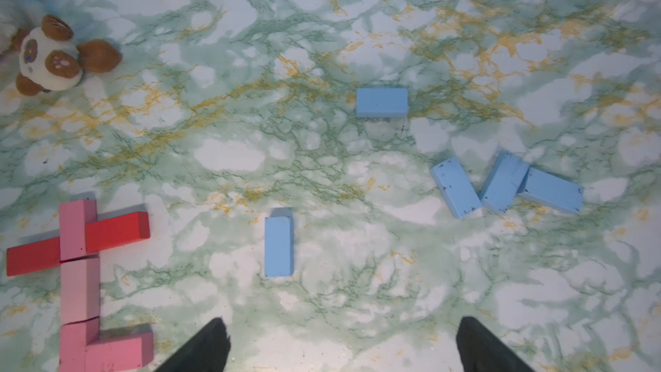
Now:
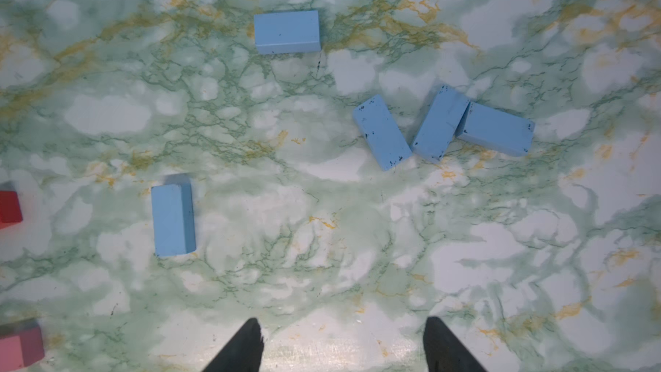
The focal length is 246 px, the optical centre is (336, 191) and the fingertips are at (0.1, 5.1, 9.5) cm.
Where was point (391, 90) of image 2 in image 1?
[461, 152]
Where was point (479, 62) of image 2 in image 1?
[533, 134]
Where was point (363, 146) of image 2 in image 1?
[438, 196]
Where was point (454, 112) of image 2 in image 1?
[516, 174]
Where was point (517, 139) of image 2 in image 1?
[569, 200]
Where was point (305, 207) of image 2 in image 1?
[388, 243]
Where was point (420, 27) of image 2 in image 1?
[484, 104]
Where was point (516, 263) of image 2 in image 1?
[570, 306]
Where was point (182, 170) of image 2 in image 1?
[286, 204]
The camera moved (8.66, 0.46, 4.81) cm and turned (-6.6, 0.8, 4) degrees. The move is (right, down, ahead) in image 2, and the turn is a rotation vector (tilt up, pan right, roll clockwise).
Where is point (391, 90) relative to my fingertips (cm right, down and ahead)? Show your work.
Match in image 1: (461, 152)
Lens distortion: small
Without the rotation = (461, 152) rotated by (6.6, -0.8, -4) degrees = (456, 114)
Shift in x = 456 − 391 = 65 px
Pixels from centre = 456 − 336 = 120 px
Depth = (focal length × move right − pixels from centre × move ahead) / shift = (246 × 8.66 − 120 × 4.81) / 65 = (2130.36 − 577.2) / 65 = 1553.16 / 65 = 23.9 cm
Right of the camera ≈ 5.3 cm
Down from the camera ≈ -9.2 cm
Offset = (right, down, depth) − fingertips = (5.3, -9.2, 23.9) − (0.1, 5.1, 9.5) = (5.2, -14.3, 14.4) cm
Between the fingers? no
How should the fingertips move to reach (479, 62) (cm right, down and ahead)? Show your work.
Match in image 1: (533, 134)
Lens distortion: small
Without the rotation = (533, 134) rotated by (6.6, -0.8, -4) degrees = (529, 90)
Shift in x = 529 − 479 = 50 px
Pixels from centre = 529 − 336 = 193 px
Depth = (focal length × move right − pixels from centre × move ahead) / shift = (246 × 8.66 − 193 × 4.81) / 50 = (2130.36 − 928.33) / 50 = 1202.03 / 50 = 24.0 cm
Right of the camera ≈ 13.9 cm
Down from the camera ≈ -11.8 cm
Offset = (right, down, depth) − fingertips = (13.9, -11.8, 24.0) − (0.1, 5.1, 9.5) = (13.8, -16.9, 14.5) cm
Between the fingers? no
